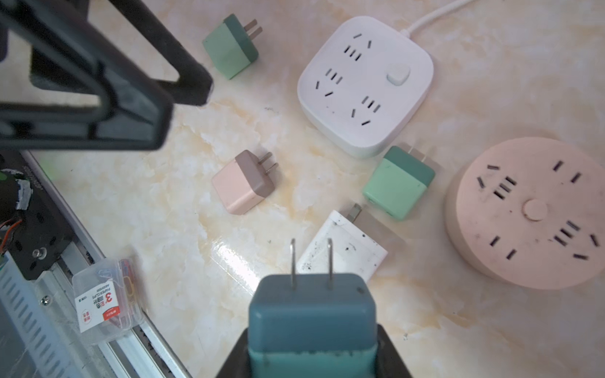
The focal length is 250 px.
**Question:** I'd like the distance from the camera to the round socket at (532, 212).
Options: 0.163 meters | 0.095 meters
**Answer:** 0.163 meters

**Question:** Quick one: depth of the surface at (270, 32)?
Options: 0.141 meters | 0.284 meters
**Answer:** 0.284 meters

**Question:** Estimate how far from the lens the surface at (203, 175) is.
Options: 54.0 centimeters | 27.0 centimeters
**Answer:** 27.0 centimeters

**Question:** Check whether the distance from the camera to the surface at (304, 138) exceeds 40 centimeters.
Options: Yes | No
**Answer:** No

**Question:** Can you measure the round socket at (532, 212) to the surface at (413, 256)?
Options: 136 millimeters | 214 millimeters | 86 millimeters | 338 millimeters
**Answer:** 86 millimeters

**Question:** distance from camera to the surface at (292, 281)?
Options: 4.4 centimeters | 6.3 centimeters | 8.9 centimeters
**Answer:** 8.9 centimeters

